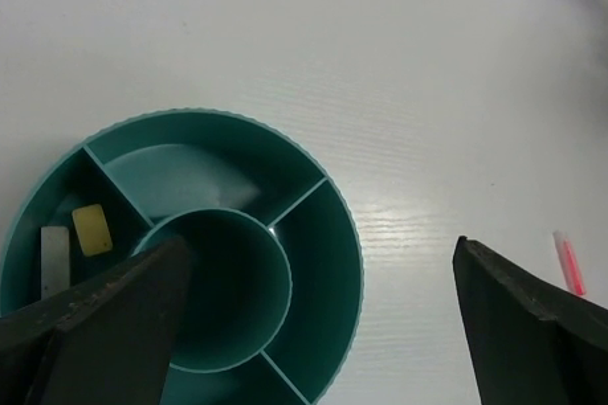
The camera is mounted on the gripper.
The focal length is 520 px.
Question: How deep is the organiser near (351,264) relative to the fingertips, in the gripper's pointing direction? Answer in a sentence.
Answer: In the pointing direction, the distance still to close between the jaws and the organiser near (351,264) is 5.2 centimeters.

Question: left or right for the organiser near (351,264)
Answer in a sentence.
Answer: To line up with the organiser near (351,264), the gripper must shift right.

